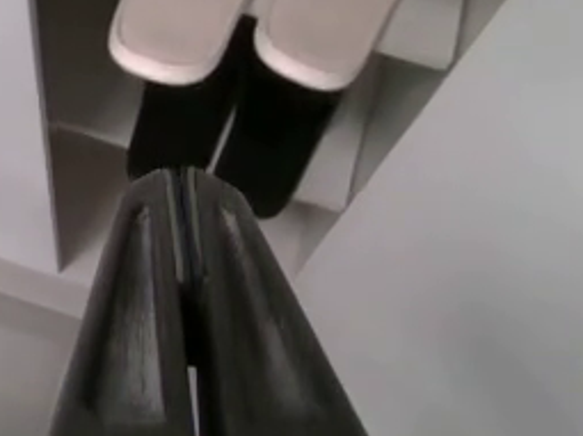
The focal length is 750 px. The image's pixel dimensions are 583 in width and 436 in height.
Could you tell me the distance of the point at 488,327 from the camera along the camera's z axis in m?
0.510

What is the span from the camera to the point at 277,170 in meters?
0.730

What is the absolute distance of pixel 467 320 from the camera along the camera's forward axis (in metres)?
0.521

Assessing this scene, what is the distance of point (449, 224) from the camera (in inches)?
19.34

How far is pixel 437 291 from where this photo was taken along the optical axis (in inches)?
20.80

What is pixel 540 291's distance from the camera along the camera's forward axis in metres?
0.461

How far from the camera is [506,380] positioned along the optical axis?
522 millimetres

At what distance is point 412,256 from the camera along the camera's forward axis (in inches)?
20.97

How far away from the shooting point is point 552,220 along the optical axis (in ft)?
1.410
